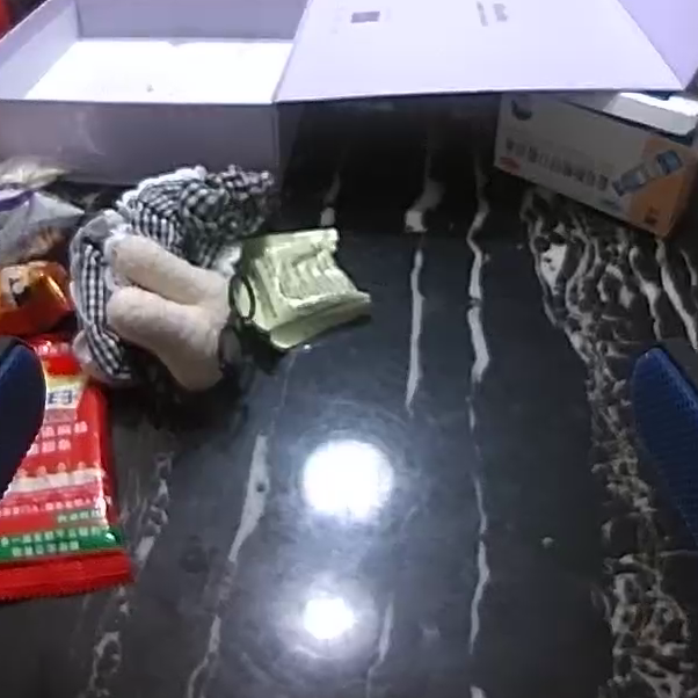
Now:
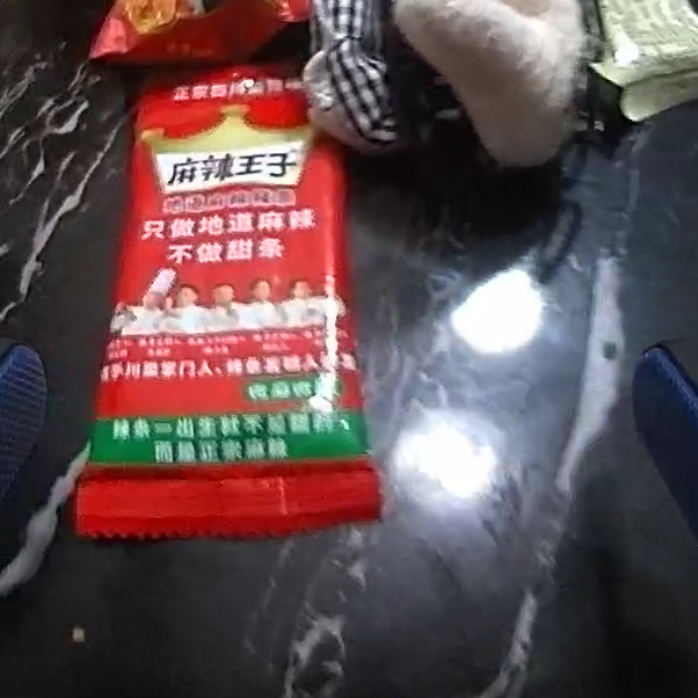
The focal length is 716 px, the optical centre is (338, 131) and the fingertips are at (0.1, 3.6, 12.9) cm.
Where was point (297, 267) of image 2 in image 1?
[79, 453]
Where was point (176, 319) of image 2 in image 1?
[17, 485]
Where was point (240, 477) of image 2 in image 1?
[58, 562]
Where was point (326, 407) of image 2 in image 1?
[98, 523]
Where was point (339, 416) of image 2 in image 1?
[105, 527]
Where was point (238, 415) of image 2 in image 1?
[53, 531]
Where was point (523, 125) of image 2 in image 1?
[194, 368]
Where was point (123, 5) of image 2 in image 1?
out of view
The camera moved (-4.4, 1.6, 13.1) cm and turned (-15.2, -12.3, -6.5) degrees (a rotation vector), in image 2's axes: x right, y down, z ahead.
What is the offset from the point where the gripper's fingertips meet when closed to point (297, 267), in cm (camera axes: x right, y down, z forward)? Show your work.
In image 1: (79, 453)
Lens distortion: too large to triangulate
Depth by eye ≈ 15.3 cm
Right of the camera = (x − centre x) × depth ÷ focal length = (297 − 338) × 15.3 ÷ 716 = -0.9 cm
Down from the camera = (y − centre y) × depth ÷ focal length = (267 − 131) × 15.3 ÷ 716 = 2.9 cm
From the fingertips = (right, down, depth) − fingertips = (-0.9, 2.9, 15.3) − (0.1, 3.6, 12.9) = (-1.0, -0.7, 2.4) cm
Would closing now pinch that exact spot? no
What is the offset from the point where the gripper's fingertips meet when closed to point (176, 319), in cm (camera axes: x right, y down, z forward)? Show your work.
In image 1: (17, 485)
Lens distortion: too large to triangulate
Depth by eye ≈ 14.5 cm
Right of the camera ≈ -3.4 cm
Down from the camera ≈ 4.0 cm
From the fingertips = (right, down, depth) − fingertips = (-3.4, 4.0, 14.5) − (0.1, 3.6, 12.9) = (-3.5, 0.4, 1.6) cm
Would closing now pinch that exact spot? maybe
